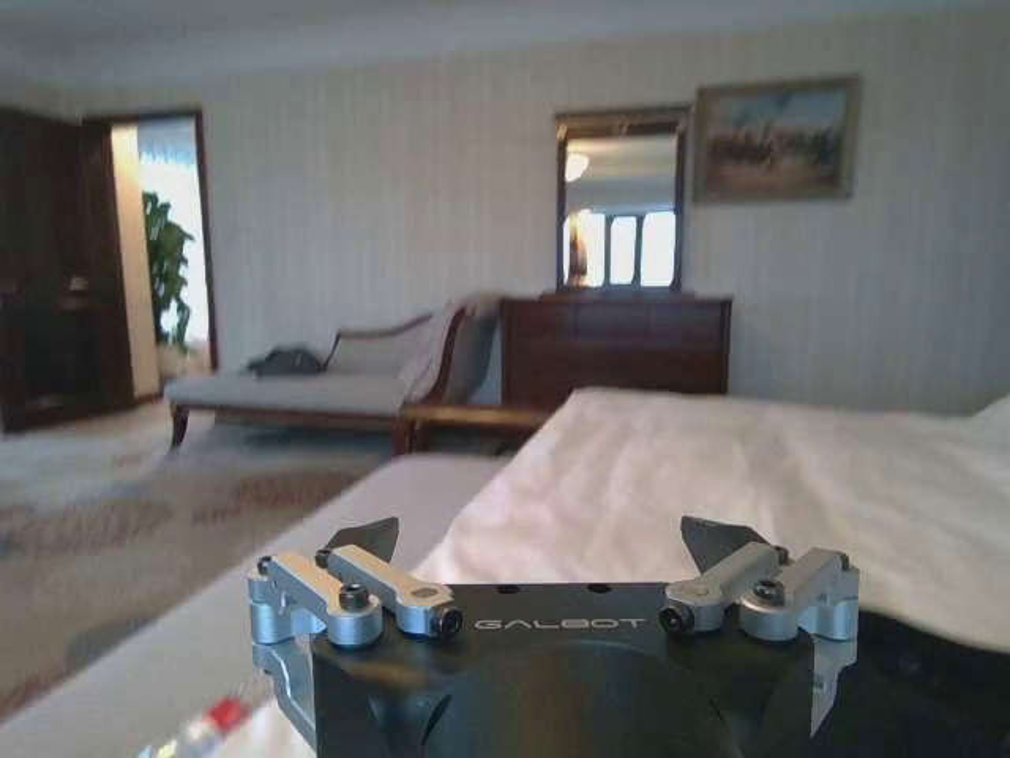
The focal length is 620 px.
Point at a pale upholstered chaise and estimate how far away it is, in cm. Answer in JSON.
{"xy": [430, 359], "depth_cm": 304.7}
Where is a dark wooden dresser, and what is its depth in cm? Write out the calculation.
Location: (565, 343)
Edge pixels: (502, 351), (728, 351)
Apparent size = 728 - 502 = 226 px
Actual size: about 108.1 cm
Distance = focal length * actual size / apparent size = 620 * 108.1 / 226 = 296.6 cm
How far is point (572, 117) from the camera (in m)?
3.23
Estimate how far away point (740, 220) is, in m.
3.19
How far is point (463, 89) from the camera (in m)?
3.40
